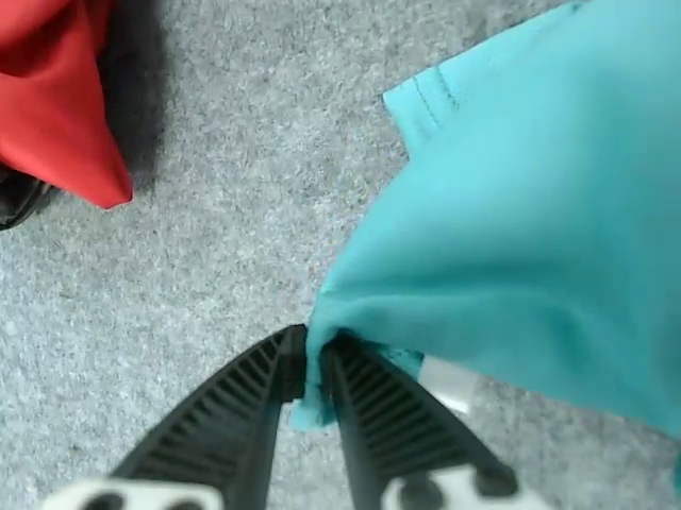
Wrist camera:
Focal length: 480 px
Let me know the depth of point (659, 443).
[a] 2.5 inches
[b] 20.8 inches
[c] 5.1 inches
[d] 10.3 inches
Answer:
c
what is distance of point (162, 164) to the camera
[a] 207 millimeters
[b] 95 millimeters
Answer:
a
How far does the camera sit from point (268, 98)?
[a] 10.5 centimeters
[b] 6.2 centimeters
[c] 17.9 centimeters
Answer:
c
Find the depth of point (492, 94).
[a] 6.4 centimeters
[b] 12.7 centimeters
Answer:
b
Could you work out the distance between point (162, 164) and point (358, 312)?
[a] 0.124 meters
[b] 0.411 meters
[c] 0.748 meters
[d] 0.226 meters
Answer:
a
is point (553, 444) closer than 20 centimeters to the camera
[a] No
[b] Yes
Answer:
b
